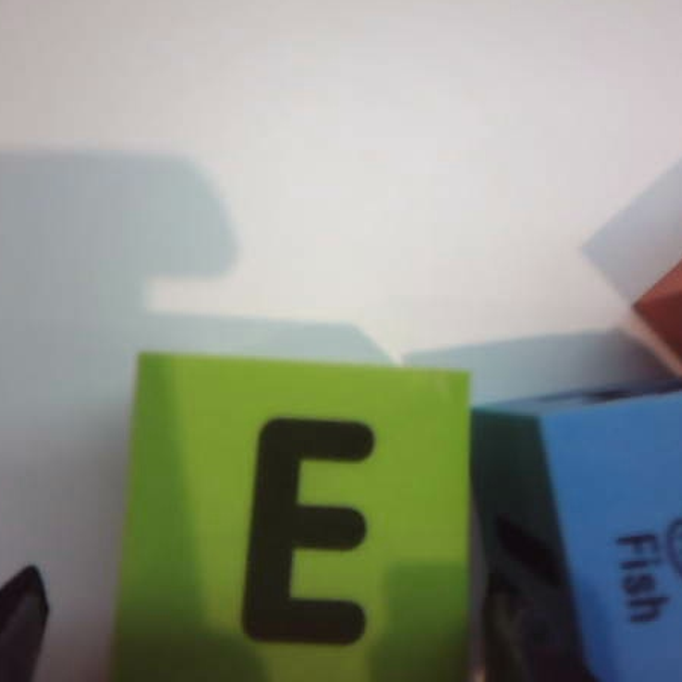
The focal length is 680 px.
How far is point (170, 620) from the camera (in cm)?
9.5
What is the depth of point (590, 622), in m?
0.097
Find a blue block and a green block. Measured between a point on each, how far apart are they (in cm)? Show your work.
Blue block: at (640, 516), depth ≈ 9.9 cm
Green block: at (297, 527), depth ≈ 9.7 cm
Offset in the image plane ≈ 4.9 cm
Depth offset = 9.9 - 9.7 = 0.2 cm
Distance = √(offset in the image plane² + depth offset²) = √(4.9² + 0.2²) = 4.9 cm
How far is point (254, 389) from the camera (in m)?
0.100
